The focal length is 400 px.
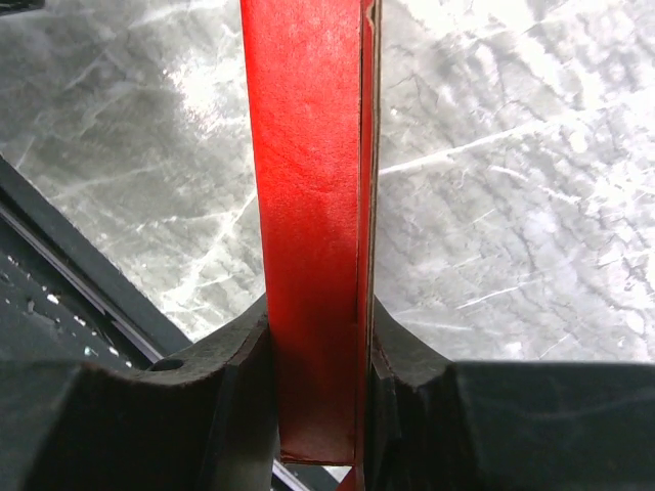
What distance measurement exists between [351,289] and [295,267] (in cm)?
1.4

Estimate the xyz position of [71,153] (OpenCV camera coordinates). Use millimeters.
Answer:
(-116, -39, 175)

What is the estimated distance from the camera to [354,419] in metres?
0.111

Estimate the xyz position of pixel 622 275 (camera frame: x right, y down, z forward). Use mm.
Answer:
(144, 16, 199)

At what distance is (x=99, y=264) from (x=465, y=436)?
20.4 centimetres

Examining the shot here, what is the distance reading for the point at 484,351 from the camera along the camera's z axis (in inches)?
8.35

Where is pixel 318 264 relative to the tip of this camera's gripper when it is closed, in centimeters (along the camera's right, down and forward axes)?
(0.2, -1.3, -5.5)

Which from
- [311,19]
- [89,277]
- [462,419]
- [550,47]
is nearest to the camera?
[462,419]

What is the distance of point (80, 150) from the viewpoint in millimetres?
175

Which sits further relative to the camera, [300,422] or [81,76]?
[81,76]

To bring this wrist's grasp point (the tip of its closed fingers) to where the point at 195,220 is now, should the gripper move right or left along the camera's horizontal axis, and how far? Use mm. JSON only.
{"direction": "left", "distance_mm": 59}

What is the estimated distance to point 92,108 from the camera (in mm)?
169

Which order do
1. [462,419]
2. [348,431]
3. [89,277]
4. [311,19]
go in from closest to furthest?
[462,419], [311,19], [348,431], [89,277]

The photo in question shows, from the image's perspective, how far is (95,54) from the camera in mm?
162

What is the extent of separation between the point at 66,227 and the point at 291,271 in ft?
0.486

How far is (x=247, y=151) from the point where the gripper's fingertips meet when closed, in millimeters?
72

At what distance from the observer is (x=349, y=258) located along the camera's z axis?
0.093 m

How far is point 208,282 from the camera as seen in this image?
0.644 feet

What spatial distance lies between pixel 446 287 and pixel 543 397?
0.567ft

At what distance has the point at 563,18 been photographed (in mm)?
160

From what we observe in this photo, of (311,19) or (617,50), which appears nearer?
(311,19)

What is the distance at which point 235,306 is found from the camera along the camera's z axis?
7.90 inches

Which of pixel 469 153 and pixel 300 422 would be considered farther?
pixel 469 153

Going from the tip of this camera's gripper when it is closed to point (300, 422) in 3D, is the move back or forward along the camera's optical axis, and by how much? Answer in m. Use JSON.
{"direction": "back", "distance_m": 0.036}

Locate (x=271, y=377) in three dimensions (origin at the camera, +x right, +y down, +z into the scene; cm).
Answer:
(-1.6, 3.5, 10.3)

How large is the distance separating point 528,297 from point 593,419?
0.189m

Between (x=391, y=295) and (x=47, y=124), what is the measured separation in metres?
0.172
